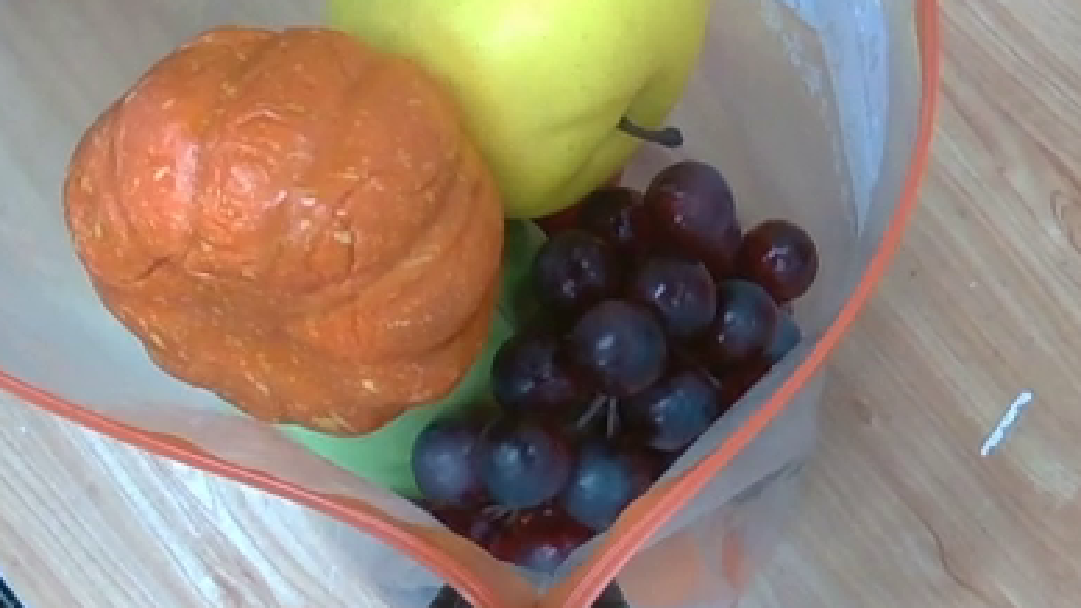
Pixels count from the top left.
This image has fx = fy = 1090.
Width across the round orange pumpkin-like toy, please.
7.4 cm

